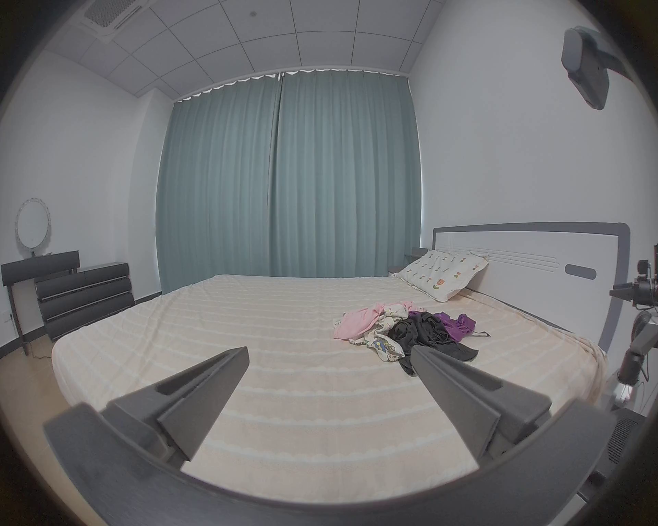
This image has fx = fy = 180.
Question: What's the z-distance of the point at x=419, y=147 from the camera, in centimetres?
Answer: 164.2

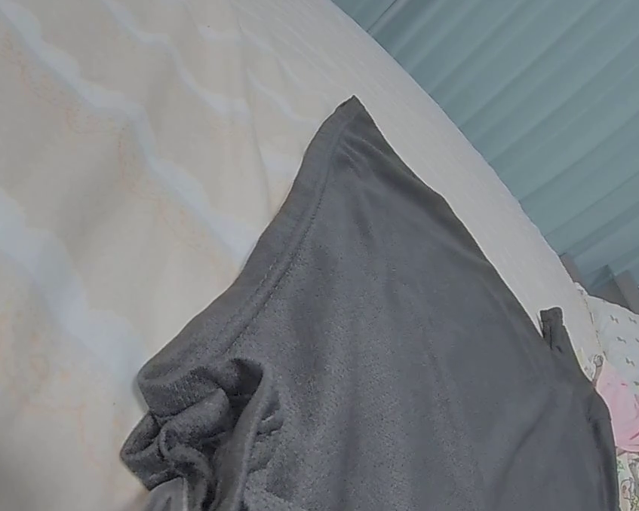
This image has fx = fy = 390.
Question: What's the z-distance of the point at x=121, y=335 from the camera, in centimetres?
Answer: 9.4

